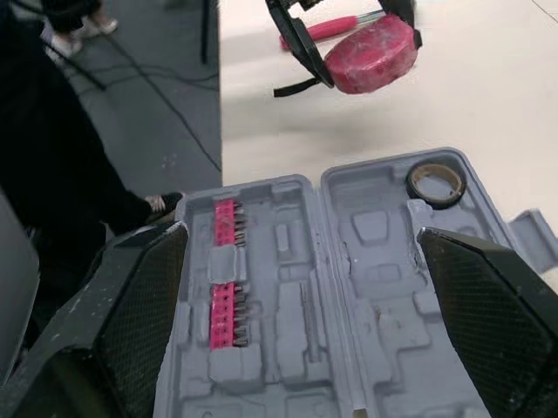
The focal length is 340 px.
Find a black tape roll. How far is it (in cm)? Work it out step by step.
Location: (445, 169)
Endpoints: (411, 169), (463, 194)
Size in pixels = √((463 - 411)² + (194 - 169)²) = 58 px
True size ≈ 4.4 cm
Depth = focal length · true size / size in pixels = 340 · 4.4 / 58 = 25.8 cm
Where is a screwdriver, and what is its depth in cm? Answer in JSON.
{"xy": [326, 30], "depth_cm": 41.9}
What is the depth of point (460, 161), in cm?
27.3
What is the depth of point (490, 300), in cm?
6.9
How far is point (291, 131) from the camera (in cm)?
35.6
